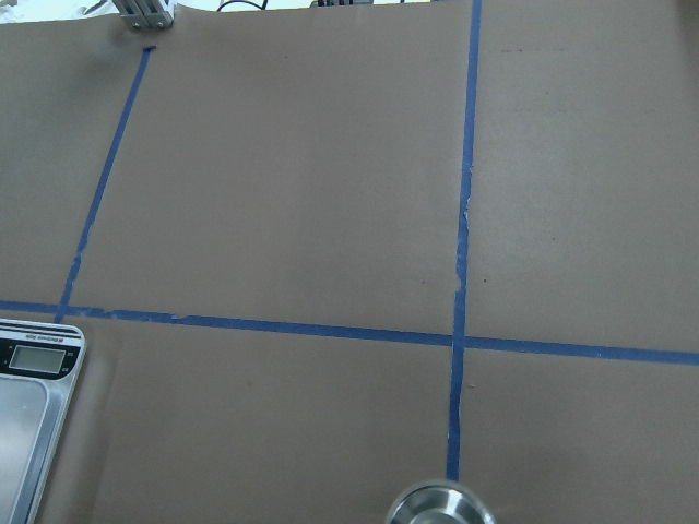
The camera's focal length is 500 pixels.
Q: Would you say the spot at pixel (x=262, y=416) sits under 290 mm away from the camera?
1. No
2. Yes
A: 1. No
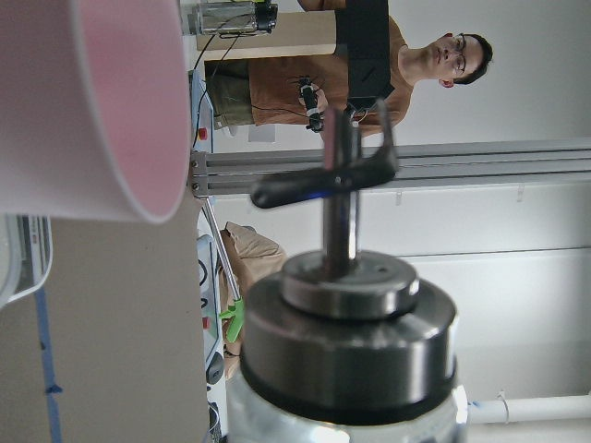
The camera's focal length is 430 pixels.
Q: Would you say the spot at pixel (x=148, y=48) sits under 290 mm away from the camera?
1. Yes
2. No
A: 1. Yes
